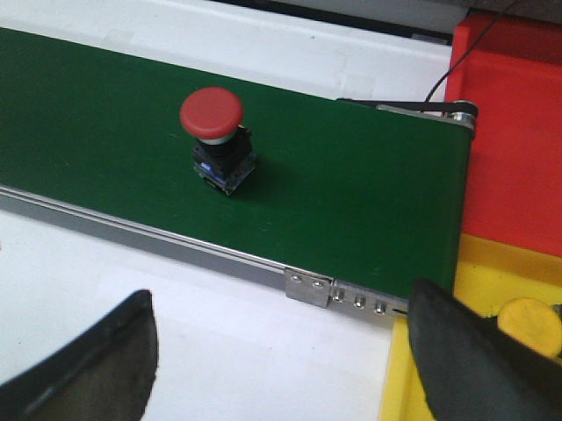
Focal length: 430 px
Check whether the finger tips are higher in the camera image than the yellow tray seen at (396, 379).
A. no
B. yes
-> B
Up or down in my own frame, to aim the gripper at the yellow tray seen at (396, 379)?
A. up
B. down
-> B
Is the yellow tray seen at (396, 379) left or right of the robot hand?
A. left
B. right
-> B
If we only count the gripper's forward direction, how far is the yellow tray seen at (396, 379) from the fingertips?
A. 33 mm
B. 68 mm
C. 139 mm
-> C
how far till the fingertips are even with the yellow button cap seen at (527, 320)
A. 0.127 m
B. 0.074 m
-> A
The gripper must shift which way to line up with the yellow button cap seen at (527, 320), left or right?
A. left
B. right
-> B
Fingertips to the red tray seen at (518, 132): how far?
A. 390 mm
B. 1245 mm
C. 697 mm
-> A
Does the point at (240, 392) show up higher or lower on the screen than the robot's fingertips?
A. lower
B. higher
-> A
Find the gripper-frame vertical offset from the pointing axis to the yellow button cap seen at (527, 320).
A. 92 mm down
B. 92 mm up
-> A
